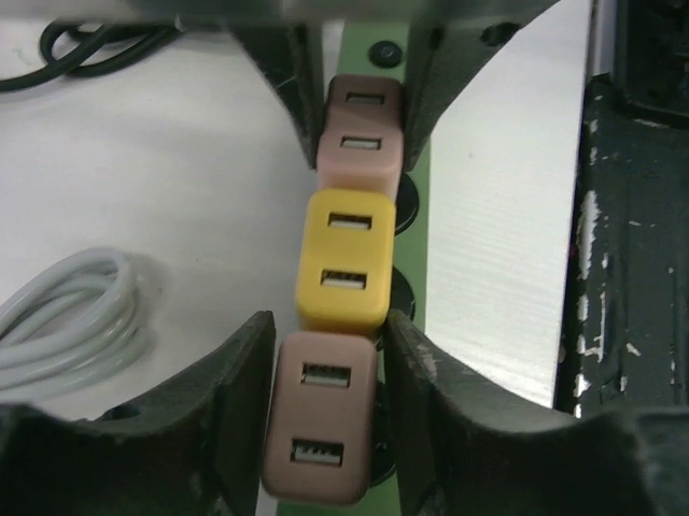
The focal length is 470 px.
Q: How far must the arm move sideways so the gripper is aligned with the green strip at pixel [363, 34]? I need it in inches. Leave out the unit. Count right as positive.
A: 0.7
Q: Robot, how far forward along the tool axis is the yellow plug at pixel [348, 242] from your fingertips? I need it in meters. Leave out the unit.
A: 0.006
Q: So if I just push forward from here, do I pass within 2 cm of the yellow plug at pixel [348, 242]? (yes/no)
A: no
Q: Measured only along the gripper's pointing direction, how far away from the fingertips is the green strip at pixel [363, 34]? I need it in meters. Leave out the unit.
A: 0.149
